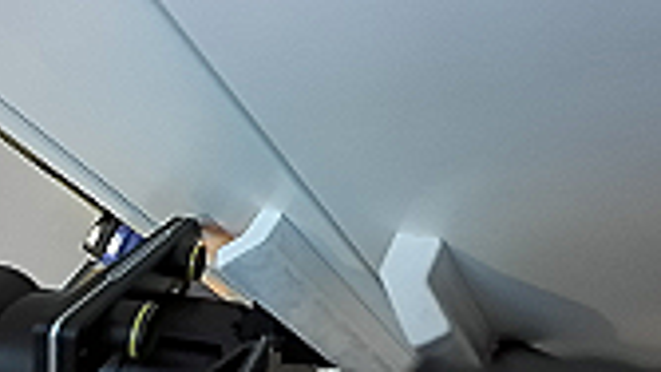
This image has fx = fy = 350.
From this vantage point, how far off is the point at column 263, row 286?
138 mm

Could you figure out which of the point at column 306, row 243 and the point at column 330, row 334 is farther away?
The point at column 330, row 334

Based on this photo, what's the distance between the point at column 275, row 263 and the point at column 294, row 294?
20 mm

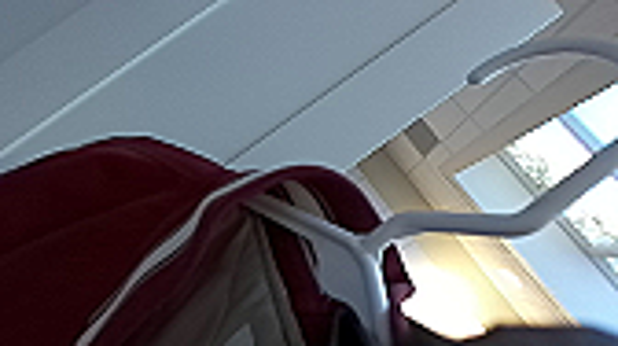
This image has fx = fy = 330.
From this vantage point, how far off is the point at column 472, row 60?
423 mm

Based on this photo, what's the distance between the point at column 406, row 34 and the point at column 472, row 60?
91 mm

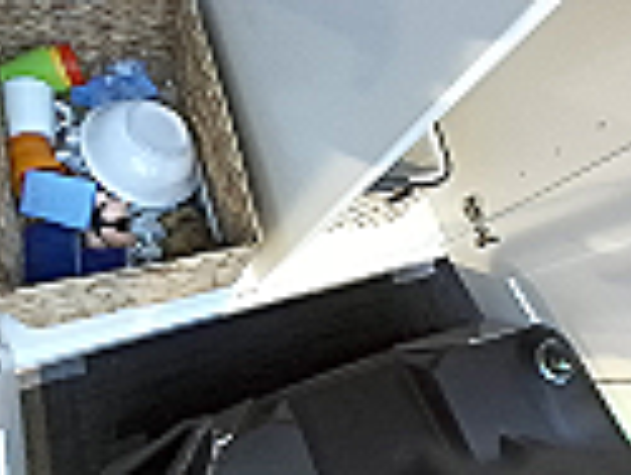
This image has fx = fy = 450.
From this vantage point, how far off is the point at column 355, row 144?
395 mm

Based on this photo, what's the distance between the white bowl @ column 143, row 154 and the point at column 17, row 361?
339 mm

